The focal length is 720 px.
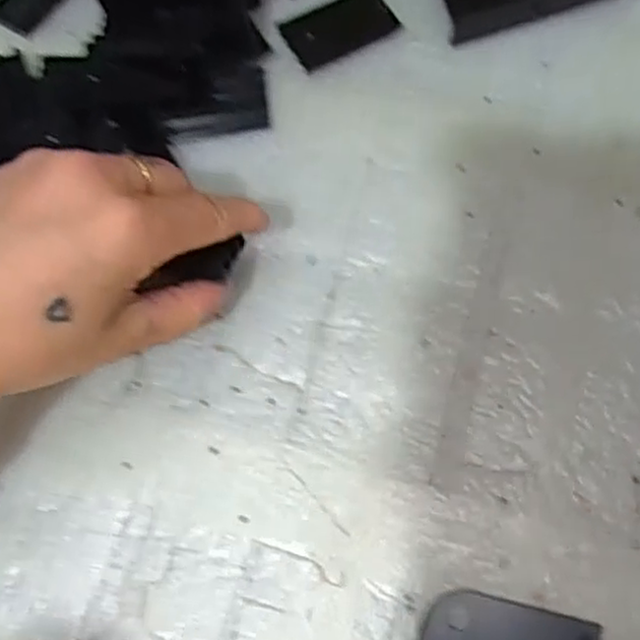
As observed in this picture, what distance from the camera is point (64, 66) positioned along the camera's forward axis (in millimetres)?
358

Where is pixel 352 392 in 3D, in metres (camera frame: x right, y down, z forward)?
(0.014, 0.030, 0.298)

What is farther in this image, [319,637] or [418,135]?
[418,135]

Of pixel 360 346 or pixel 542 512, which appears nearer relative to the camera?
pixel 542 512

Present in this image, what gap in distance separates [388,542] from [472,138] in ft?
0.625

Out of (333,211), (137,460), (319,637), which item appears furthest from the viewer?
(333,211)

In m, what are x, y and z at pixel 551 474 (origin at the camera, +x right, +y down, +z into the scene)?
(0.091, 0.061, 0.278)

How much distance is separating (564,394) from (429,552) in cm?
8.4

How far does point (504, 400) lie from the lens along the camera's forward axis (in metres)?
0.291

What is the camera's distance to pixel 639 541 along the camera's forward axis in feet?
0.872

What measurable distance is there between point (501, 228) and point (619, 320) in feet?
0.213

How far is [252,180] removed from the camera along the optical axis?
1.121ft

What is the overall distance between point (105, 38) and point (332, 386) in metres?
0.211

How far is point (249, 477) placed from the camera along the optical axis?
0.940 feet

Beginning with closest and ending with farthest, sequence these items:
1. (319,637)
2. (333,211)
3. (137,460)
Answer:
(319,637), (137,460), (333,211)

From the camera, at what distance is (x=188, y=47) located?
365 mm

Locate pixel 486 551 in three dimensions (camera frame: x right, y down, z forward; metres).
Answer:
(0.064, 0.088, 0.269)

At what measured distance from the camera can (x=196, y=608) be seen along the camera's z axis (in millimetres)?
270

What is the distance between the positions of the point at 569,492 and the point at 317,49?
0.241m

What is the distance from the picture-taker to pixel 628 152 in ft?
1.086

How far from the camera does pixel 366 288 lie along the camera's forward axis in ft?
1.034

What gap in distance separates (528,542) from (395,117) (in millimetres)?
205

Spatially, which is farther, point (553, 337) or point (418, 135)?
point (418, 135)
